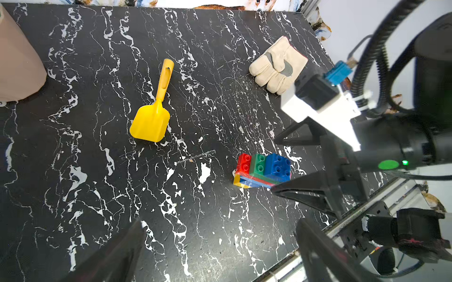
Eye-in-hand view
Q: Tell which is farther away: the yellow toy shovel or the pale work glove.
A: the pale work glove
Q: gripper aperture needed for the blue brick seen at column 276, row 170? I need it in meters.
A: 0.037 metres
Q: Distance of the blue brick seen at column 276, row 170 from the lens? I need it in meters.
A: 0.228 metres
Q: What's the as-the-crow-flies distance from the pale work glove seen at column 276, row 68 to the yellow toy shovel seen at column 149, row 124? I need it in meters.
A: 0.418 metres
